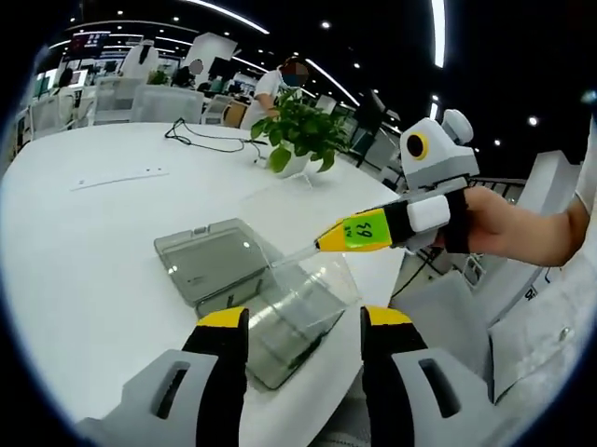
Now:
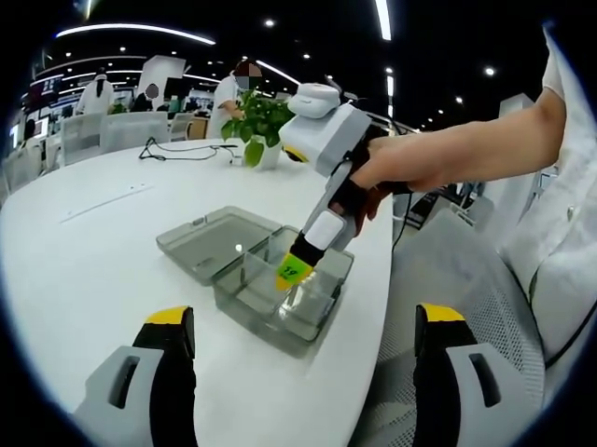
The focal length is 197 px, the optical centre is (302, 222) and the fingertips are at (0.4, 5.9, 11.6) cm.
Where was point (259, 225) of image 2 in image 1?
[260, 249]
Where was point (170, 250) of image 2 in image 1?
[165, 256]
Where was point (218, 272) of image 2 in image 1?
[208, 295]
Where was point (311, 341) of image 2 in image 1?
[273, 389]
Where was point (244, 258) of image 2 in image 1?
[236, 284]
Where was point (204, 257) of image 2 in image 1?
[197, 274]
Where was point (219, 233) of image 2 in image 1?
[220, 247]
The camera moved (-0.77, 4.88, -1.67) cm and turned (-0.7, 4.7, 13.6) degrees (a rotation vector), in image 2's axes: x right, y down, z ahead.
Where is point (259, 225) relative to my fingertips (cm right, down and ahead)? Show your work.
Match in image 1: (260, 249)
Lens distortion: small
With the camera's turn undone = (260, 249) rotated by (0.7, -4.7, -13.6) degrees = (250, 258)
Parallax in y = 258 − 225 = 33 px
Pixels from centre = 258 − 222 = 36 px
Depth = (focal length × move down − pixels from centre × move ahead) / parallax = (197 × 4.88 − 36 × (-1.67)) / 33 = (961.36 − (-60.12)) / 33 = 1021.48 / 33 = 31.0 cm
Right of the camera ≈ -6.9 cm
Down from the camera ≈ 0.5 cm
Offset = (right, down, depth) − fingertips = (-6.9, 0.5, 31.0) − (0.4, 5.9, 11.6) = (-7.3, -5.4, 19.4) cm
Between the fingers? no
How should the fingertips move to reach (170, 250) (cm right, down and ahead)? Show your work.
Match in image 1: (165, 256)
Lens distortion: too large to triangulate
Estimated depth ≈ 20.1 cm
Right of the camera ≈ -16.4 cm
Down from the camera ≈ 3.5 cm
Offset = (right, down, depth) − fingertips = (-16.4, 3.5, 20.1) − (0.4, 5.9, 11.6) = (-16.8, -2.4, 8.5) cm
Between the fingers? no
